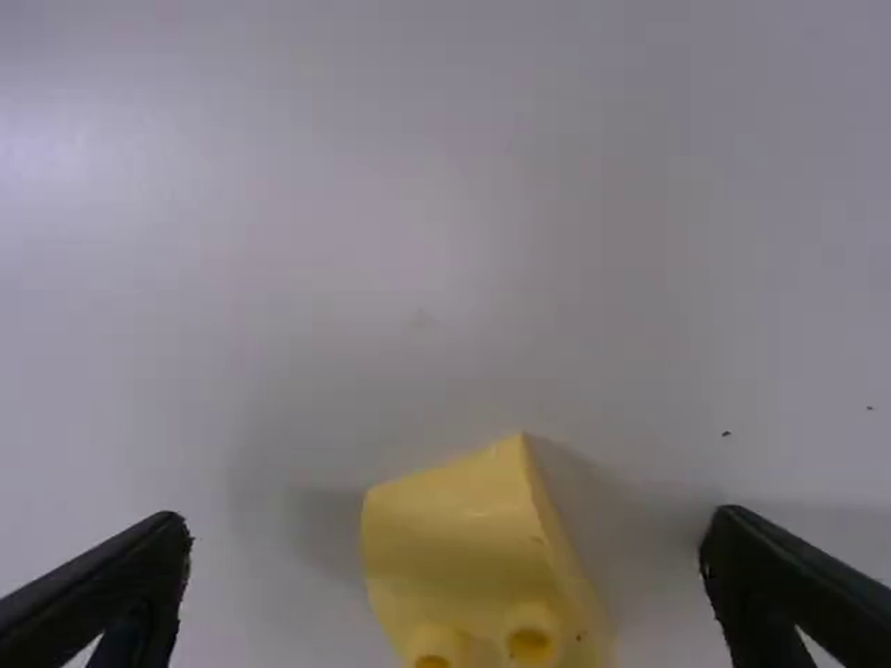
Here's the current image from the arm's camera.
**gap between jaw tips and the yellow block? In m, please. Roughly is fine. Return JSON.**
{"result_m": 0.01}

